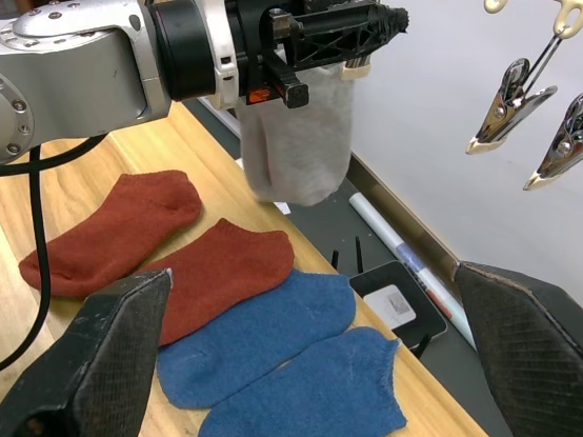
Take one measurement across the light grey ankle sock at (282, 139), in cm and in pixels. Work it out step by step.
True size ~ 9.5 cm
Endpoints: (240, 144), (351, 131)
Size in pixels = sqrt((351 - 240)**2 + (144 - 131)**2) = 112 px
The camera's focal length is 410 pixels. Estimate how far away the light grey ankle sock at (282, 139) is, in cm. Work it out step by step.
Distance = focal length * true size / size in pixels = 410 * 9.5 / 112 = 34.8 cm
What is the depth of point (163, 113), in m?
0.21
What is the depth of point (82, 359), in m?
0.06
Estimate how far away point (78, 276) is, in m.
0.34
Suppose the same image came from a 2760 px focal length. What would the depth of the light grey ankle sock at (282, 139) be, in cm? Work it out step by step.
Distance = focal length * true size / size in pixels = 2760 * 9.5 / 112 = 234.1 cm
